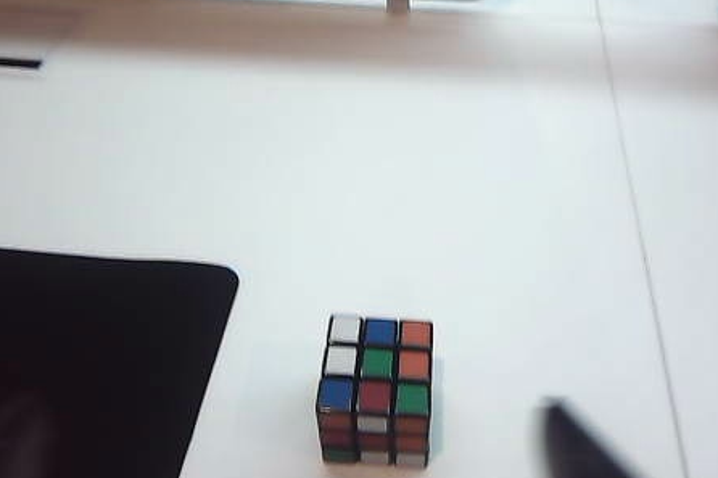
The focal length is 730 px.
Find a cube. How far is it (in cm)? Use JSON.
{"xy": [375, 367], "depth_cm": 38.2}
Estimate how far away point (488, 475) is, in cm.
39.8
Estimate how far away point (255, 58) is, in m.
0.694
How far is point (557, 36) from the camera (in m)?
0.717
